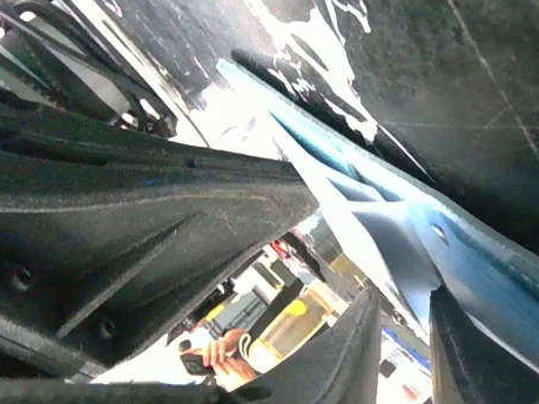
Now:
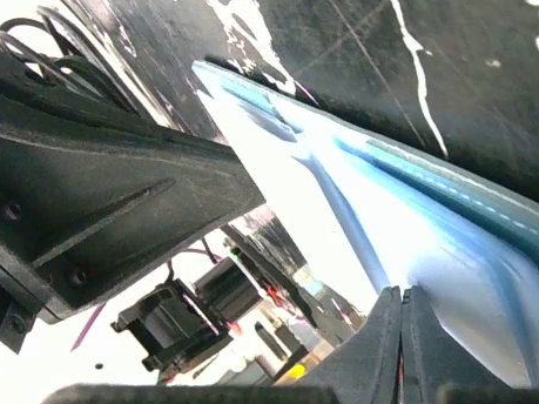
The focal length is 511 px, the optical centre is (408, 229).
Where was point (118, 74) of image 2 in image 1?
[93, 23]
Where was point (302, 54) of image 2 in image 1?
[407, 111]
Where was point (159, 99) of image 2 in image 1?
[150, 60]
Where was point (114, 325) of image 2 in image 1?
hidden
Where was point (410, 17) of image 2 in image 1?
out of view
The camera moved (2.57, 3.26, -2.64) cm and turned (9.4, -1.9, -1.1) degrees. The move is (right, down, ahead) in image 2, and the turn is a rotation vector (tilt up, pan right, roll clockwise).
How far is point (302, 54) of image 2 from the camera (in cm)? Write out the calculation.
In image 1: (407, 111)
Lens distortion: small
With the camera's turn undone = (407, 111) rotated by (-9.4, 1.9, 1.1) degrees = (425, 197)
Shift in y = 197 - 54 = 143 px
Pixels from centre = 197 - 229 = -32 px
Depth = (focal length * move down - pixels from centre * move ahead) / shift = (511 * 3.26 - (-32) * (-2.64)) / 143 = (1665.86 - 84.48) / 143 = 1581.38 / 143 = 11.1 cm
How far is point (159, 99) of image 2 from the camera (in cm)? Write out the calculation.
In image 1: (150, 60)
Lens distortion: small
With the camera's turn undone = (150, 60) rotated by (-9.4, 1.9, 1.1) degrees = (183, 146)
Shift in y = 146 - 99 = 47 px
Pixels from centre = 146 - 229 = -83 px
Depth = (focal length * move down - pixels from centre * move ahead) / shift = (511 * 3.26 - (-83) * (-2.64)) / 47 = (1665.86 - 219.12) / 47 = 1446.74 / 47 = 30.8 cm
